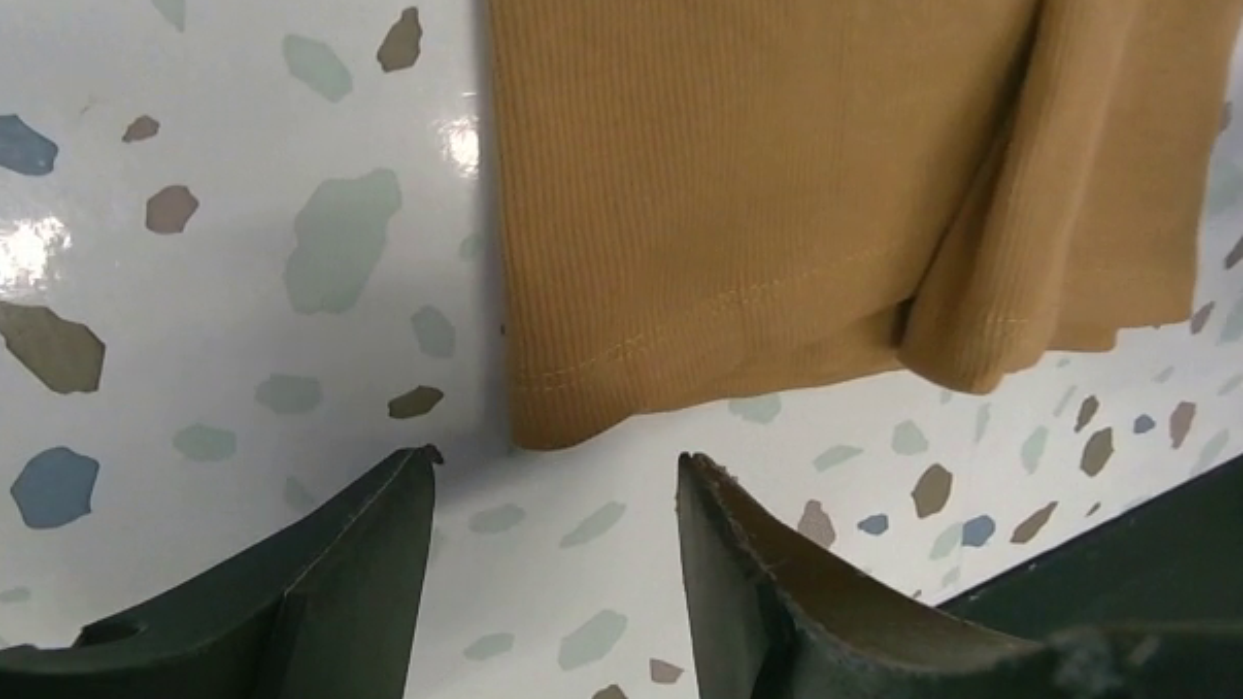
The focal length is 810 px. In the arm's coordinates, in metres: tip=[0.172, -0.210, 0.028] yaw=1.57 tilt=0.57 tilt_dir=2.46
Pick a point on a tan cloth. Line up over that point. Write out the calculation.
Tan cloth: at (856, 104)
Where the gripper would land: (539, 446)
Offset right in the image ~ 0.065 m
Offset up in the image ~ 0.060 m
Image right, in the arm's axes = (cos(yaw), sin(yaw)) = (cos(1.57), sin(1.57)) = (0.001, 1.000)
Image up, in the arm's axes = (-sin(yaw), cos(yaw)) = (-1.000, 0.001)
Move = offset right * image right + offset up * image up = 0.065 * (0.001, 1.000) + 0.060 * (-1.000, 0.001) = (-0.060, 0.065) m
Target = tip + move = (0.172, -0.210) + (-0.060, 0.065) = (0.112, -0.145) m
Distance to move = sqrt((-0.060)**2 + 0.065**2) = 0.088 m
Lined up before moving (within 0.02 m)? 0.088 >= 0.02, so no
